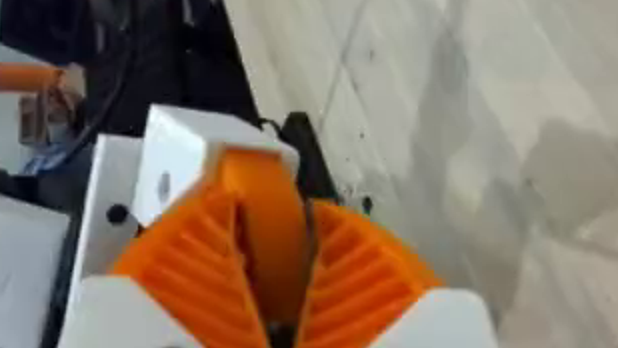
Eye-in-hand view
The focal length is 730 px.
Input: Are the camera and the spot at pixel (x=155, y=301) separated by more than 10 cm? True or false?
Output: True
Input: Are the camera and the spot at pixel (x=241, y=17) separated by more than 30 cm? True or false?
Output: True
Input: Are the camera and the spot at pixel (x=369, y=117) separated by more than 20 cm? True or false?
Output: True
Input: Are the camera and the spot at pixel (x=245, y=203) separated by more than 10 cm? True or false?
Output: True
